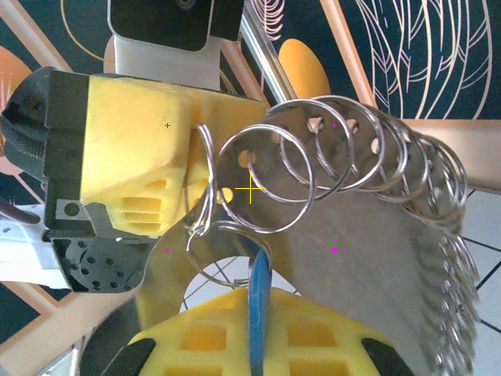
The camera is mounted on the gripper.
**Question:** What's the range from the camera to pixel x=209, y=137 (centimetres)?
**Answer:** 6.5 cm

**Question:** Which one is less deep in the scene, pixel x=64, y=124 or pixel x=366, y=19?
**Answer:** pixel x=64, y=124

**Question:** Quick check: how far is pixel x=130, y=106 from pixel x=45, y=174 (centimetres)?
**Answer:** 8.0 cm

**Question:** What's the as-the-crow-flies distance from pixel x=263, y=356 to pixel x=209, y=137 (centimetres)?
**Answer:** 4.4 cm

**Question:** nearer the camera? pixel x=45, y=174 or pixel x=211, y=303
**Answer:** pixel x=211, y=303

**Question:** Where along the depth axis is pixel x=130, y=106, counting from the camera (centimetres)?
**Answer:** 7.0 cm

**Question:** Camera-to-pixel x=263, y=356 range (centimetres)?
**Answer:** 5.8 cm

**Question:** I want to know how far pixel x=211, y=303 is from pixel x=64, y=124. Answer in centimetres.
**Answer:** 9.7 cm

